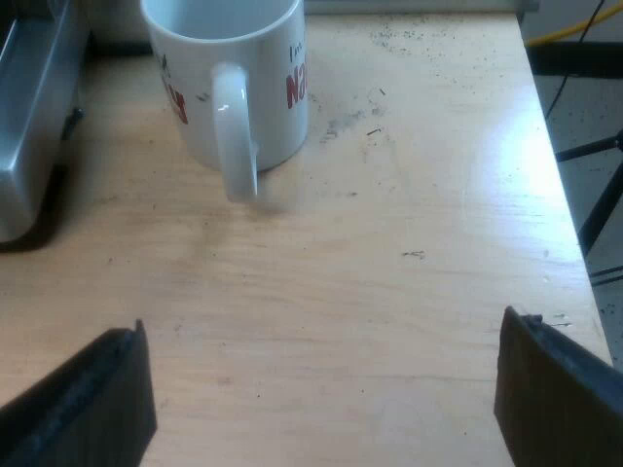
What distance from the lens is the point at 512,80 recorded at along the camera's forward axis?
39.8 cm

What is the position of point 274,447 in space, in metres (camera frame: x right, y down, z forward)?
(-0.020, 0.091, 0.266)

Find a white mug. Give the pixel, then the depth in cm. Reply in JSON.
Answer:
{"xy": [234, 78], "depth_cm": 28.3}

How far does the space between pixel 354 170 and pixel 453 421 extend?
0.156 metres

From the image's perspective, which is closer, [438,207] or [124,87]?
[438,207]

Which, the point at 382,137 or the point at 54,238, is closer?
the point at 54,238

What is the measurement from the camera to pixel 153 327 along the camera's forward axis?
30.0cm

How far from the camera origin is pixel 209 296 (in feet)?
1.017

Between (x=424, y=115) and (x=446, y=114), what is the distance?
0.045 feet

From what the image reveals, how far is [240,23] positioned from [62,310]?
0.190 m

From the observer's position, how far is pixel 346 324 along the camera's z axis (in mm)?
299

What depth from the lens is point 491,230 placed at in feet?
1.083

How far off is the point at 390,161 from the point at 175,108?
0.422 feet

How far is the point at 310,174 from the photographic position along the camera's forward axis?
0.355 meters

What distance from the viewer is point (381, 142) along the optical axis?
369mm

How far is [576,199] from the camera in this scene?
1301 millimetres

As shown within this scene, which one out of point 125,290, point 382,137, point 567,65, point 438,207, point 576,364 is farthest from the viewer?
point 567,65

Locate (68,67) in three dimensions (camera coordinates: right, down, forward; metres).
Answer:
(-0.152, -0.107, 0.363)
